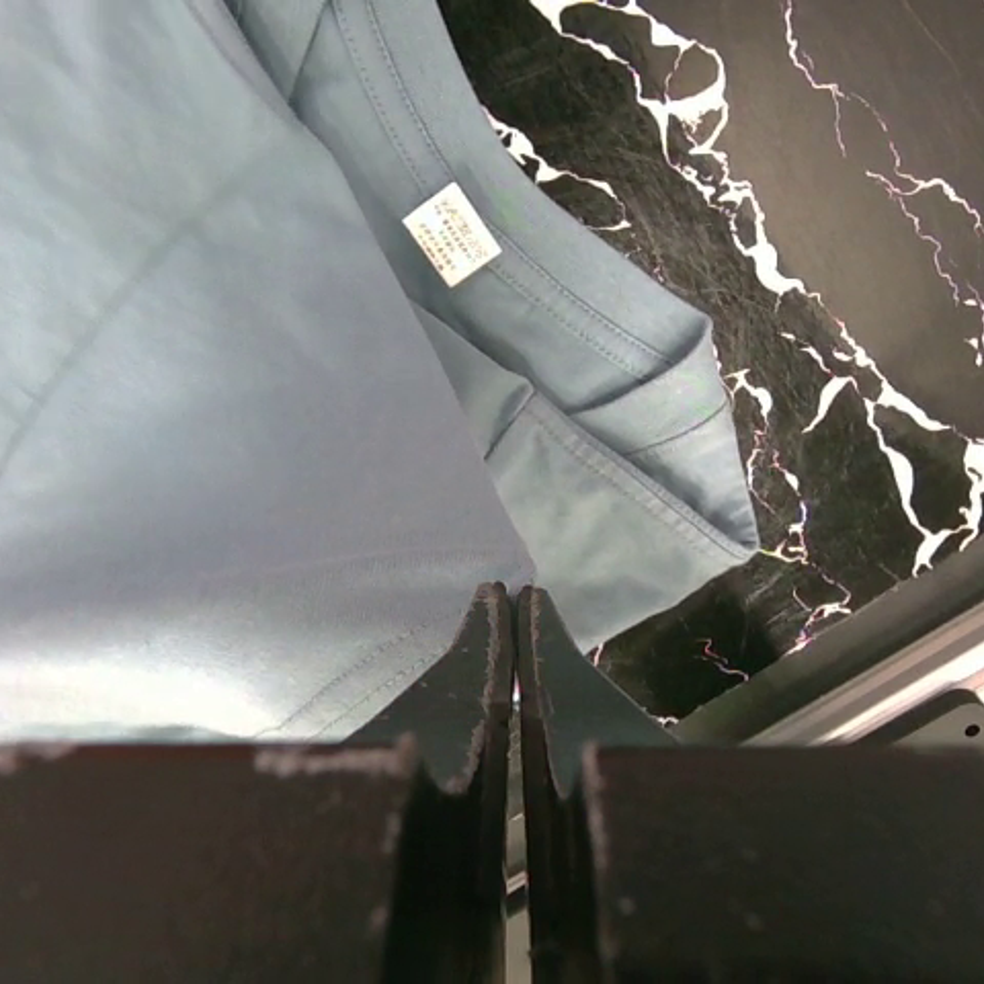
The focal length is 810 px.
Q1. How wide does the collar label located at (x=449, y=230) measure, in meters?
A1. 0.020 meters.

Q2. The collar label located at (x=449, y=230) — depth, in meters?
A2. 0.244 meters.

